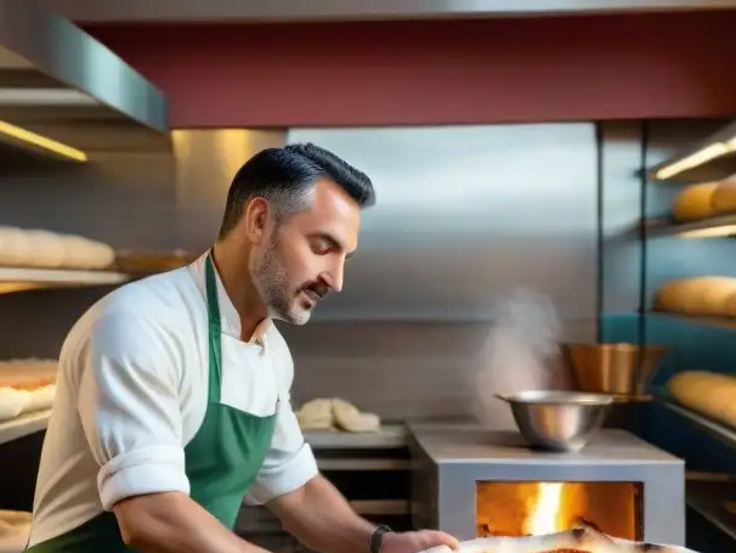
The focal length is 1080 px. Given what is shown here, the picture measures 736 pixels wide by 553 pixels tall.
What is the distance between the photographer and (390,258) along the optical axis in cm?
437

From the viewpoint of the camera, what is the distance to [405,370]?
436cm

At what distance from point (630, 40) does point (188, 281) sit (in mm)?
2763

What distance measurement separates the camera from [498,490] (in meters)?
3.56

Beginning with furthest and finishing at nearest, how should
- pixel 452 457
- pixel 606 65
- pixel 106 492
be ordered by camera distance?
pixel 606 65, pixel 452 457, pixel 106 492

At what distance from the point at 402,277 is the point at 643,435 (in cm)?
116

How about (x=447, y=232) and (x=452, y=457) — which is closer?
(x=452, y=457)

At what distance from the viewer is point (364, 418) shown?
13.4 ft

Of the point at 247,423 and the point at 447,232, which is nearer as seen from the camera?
the point at 247,423

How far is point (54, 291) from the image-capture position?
14.4 feet

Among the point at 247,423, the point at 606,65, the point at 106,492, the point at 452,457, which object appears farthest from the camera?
the point at 606,65

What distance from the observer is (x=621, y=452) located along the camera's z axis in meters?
3.41

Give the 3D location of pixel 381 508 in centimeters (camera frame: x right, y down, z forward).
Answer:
(5, 86, 397)

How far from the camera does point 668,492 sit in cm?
323

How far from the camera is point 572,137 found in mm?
4347

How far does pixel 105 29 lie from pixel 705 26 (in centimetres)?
235

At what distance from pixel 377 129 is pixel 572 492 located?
5.44ft

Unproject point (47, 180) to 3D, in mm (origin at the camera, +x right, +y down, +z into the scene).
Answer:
(-1304, -390, 4407)

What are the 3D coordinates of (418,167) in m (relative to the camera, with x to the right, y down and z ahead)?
(0.20, -0.44, 4.36)

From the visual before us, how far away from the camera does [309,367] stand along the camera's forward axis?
4359mm

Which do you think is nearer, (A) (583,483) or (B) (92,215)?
(A) (583,483)

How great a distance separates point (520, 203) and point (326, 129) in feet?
2.75

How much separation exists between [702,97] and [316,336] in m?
1.79
